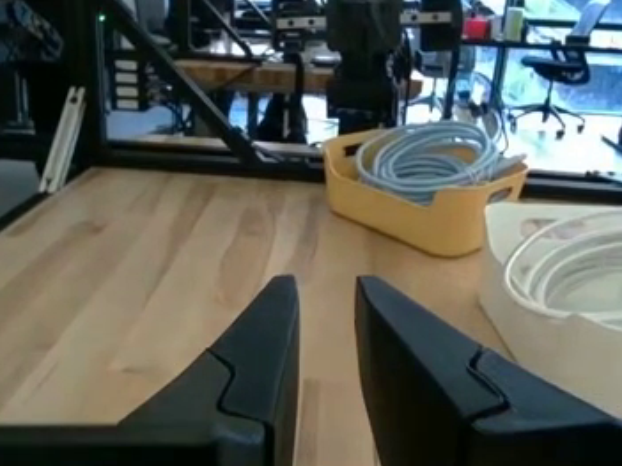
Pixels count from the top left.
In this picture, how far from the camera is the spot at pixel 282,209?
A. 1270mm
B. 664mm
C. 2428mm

B

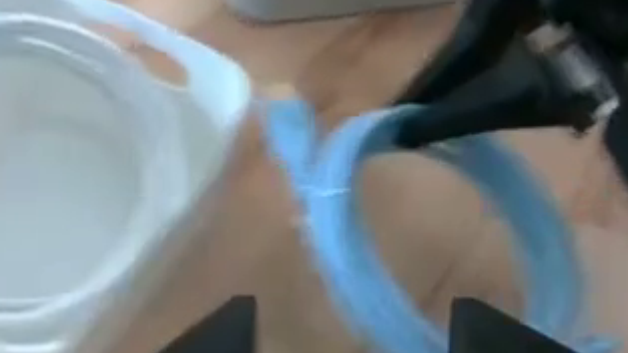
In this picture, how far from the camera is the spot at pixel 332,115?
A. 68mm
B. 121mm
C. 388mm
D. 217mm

C

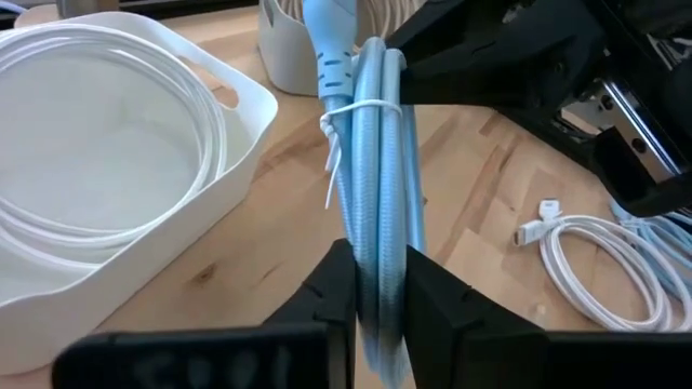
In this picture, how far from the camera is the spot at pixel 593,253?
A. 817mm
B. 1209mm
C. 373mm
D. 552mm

C

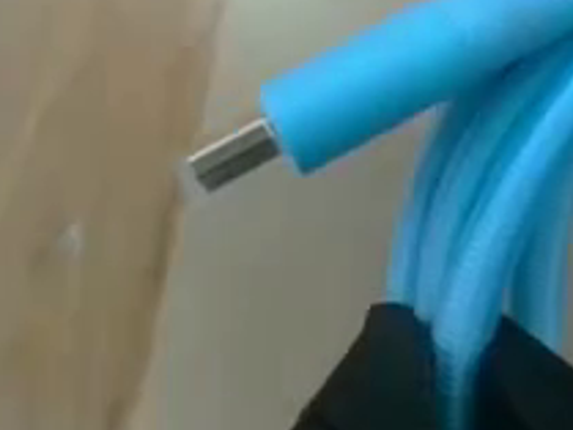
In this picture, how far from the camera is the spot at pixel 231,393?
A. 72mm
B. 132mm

B

